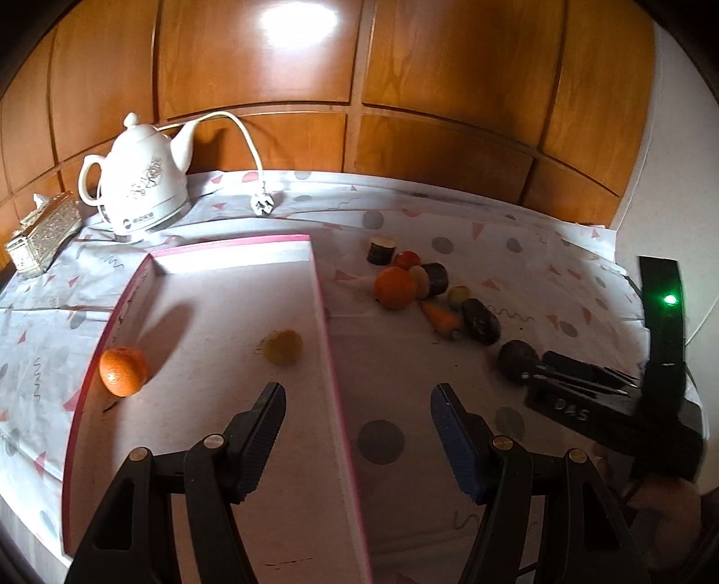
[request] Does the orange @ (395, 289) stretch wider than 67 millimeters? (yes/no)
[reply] No.
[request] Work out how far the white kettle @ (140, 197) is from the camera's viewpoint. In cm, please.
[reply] 27.9 centimeters.
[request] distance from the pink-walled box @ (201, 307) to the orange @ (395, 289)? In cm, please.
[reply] 17.8 centimeters.
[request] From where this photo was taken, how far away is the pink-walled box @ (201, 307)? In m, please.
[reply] 0.225 meters.
